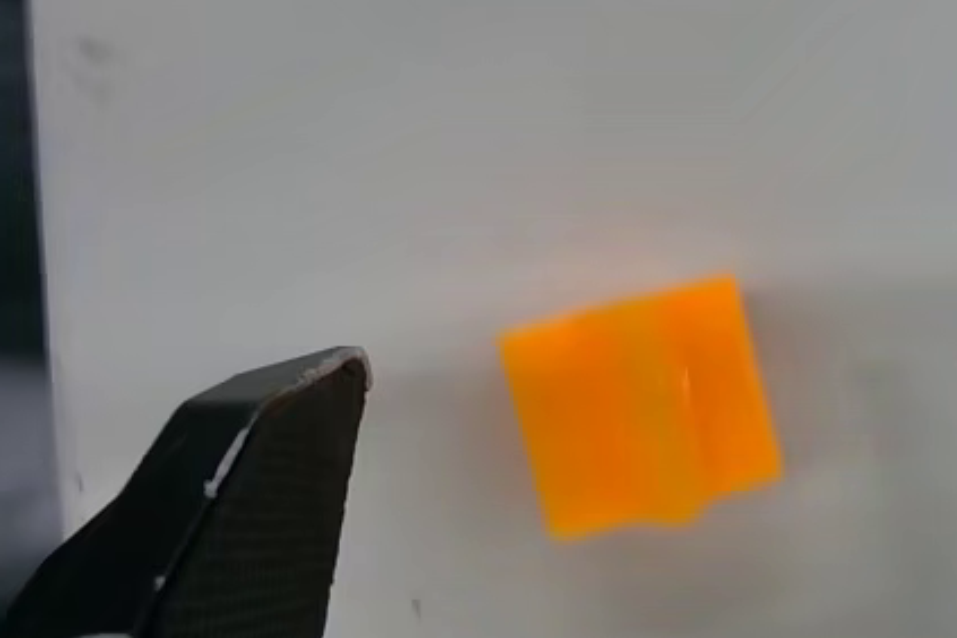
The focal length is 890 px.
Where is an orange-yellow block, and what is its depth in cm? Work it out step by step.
Location: (643, 412)
Endpoints: (526, 443), (761, 384)
Span in the image = sqrt((761 - 526)^2 + (443 - 384)^2) = 242 px
Real span: about 3.1 cm
Depth = focal length * real span / span in the image = 890 * 3.1 / 242 = 11.4 cm
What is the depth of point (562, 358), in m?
0.114
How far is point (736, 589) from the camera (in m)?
0.119
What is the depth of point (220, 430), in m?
0.070
